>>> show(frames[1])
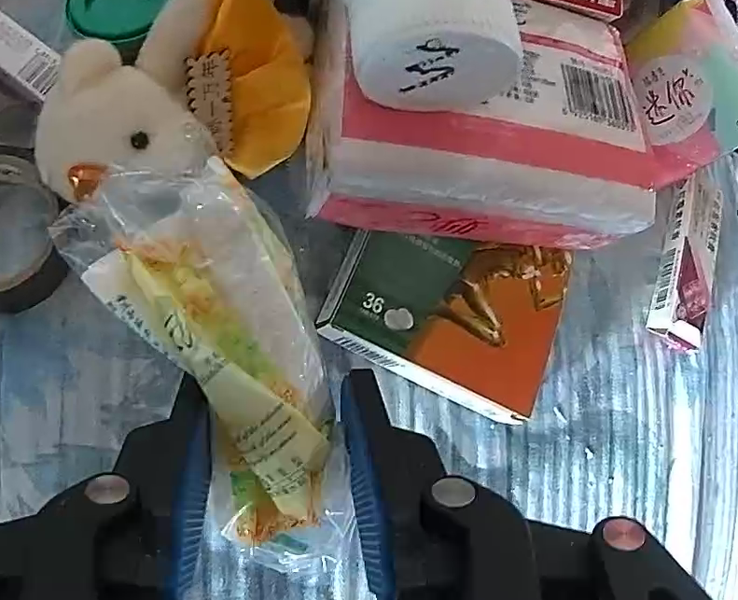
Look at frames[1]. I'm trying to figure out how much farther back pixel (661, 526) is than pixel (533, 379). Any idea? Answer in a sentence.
The additional distance from the camera to pixel (661, 526), beyond pixel (533, 379), is 0.040 metres.
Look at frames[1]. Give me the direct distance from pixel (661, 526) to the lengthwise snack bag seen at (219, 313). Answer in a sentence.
distance from pixel (661, 526) to the lengthwise snack bag seen at (219, 313) is roughly 0.260 metres
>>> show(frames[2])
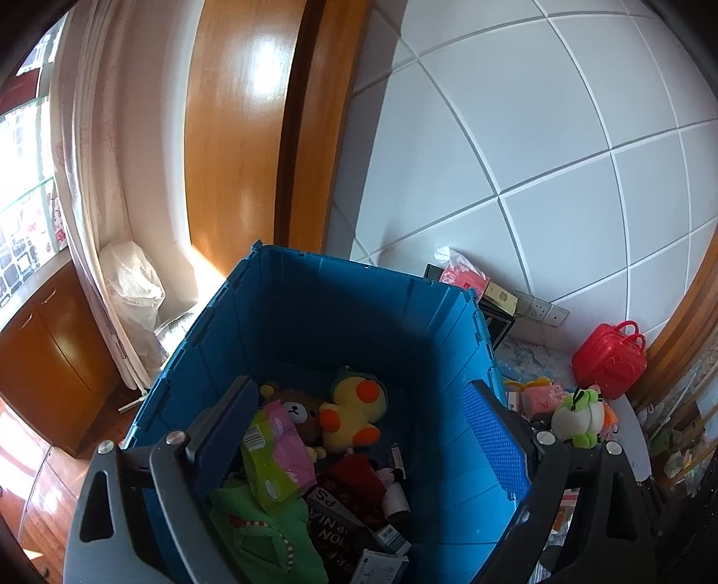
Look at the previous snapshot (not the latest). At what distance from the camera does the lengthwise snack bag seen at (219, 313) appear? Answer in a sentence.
In camera coordinates, the lengthwise snack bag seen at (219, 313) has a depth of 0.103 metres.
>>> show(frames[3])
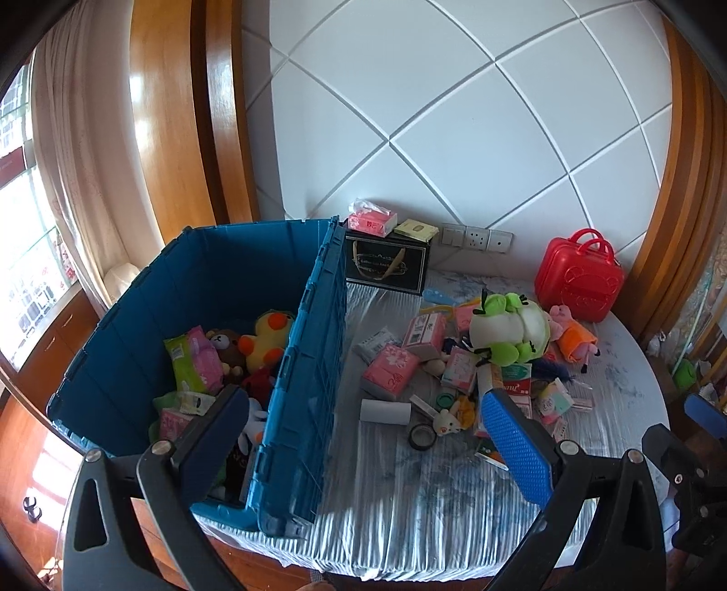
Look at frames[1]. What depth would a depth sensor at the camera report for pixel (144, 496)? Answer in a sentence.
The image puts pixel (144, 496) at a depth of 0.079 metres.
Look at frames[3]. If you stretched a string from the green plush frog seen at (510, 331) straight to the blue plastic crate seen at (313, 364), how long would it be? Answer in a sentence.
The 3D distance between the green plush frog seen at (510, 331) and the blue plastic crate seen at (313, 364) comes to 0.388 metres.
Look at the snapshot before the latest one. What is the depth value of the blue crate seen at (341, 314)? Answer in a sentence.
The distance from the camera to the blue crate seen at (341, 314) is 0.536 metres.
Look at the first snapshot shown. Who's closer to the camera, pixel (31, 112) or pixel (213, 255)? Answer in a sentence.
In the depth comparison of pixel (31, 112) and pixel (213, 255), the closer one is pixel (213, 255).
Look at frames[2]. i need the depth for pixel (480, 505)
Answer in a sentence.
Relative to the camera, pixel (480, 505) sits at a depth of 0.238 metres.
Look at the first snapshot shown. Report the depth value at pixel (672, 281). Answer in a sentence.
From the lens, pixel (672, 281) is about 0.263 metres away.
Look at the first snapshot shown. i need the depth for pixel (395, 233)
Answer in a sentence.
The depth at pixel (395, 233) is 0.201 metres.
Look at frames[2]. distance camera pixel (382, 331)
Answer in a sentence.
Along the camera's viewing axis, pixel (382, 331) is 0.550 metres out.
